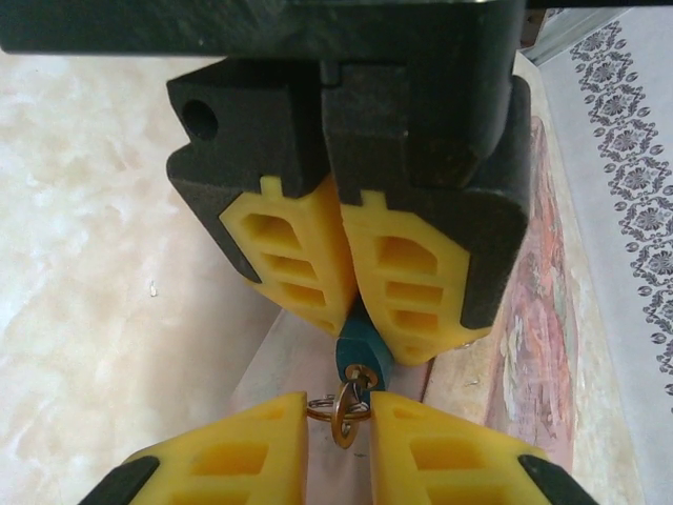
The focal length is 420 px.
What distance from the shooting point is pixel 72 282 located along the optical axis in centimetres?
17.7

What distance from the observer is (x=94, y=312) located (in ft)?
0.59

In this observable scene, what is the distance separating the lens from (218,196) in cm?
6.8

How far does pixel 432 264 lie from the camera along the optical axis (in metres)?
0.07

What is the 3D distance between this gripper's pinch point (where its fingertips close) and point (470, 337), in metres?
0.03

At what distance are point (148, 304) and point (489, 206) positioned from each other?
0.18 meters

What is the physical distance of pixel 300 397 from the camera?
0.283 feet

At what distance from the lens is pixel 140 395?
7.12 inches

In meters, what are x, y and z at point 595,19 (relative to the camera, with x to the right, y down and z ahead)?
(0.395, -0.362, 0.623)

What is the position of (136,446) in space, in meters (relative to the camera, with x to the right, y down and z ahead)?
(-0.085, 0.081, 0.174)

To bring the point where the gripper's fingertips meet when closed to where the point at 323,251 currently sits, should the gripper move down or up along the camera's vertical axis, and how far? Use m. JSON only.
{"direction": "up", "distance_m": 0.036}

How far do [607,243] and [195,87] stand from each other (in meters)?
0.64

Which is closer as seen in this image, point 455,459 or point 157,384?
point 455,459

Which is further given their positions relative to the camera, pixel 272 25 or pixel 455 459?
pixel 455 459

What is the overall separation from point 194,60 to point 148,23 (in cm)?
23.2

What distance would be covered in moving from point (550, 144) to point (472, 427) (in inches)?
23.87

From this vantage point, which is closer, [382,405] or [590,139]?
[382,405]

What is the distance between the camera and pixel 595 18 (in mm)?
622

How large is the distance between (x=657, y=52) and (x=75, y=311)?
2.422 ft

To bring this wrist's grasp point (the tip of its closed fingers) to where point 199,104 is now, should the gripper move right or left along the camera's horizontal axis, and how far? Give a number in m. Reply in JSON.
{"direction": "left", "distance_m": 0.020}

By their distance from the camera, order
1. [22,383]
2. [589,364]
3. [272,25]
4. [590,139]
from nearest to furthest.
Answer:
[272,25] → [22,383] → [589,364] → [590,139]

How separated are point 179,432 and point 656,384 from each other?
55.5 centimetres

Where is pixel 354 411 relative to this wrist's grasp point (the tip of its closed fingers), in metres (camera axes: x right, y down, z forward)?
(0.004, 0.000, 0.001)

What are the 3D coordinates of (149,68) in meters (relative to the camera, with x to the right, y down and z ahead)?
(-0.105, -0.105, 0.229)

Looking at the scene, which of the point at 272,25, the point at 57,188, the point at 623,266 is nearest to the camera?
the point at 272,25

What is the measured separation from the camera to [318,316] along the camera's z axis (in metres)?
0.10

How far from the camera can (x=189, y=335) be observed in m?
0.20
